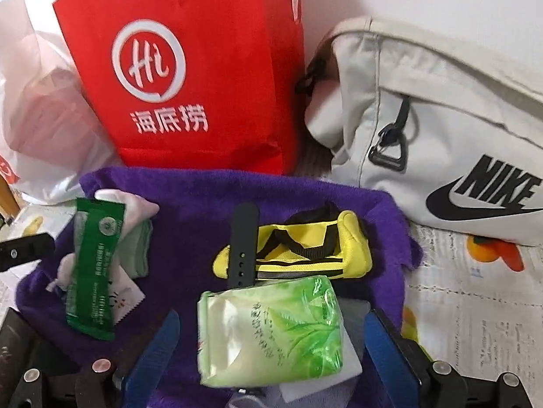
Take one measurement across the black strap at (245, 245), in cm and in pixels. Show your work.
True size: about 1.9 cm
Edge pixels: (229, 245), (257, 246)
Size in pixels = sqrt((257 - 229)^2 + (246 - 245)^2) = 28 px
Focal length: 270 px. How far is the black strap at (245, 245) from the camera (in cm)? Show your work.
Depth = focal length * true size / size in pixels = 270 * 1.9 / 28 = 18.3 cm
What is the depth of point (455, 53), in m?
0.132
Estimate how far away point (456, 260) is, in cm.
21.6
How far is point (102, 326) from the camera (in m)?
0.192
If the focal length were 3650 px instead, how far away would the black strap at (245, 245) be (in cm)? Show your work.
Depth = focal length * true size / size in pixels = 3650 * 1.9 / 28 = 247.7 cm
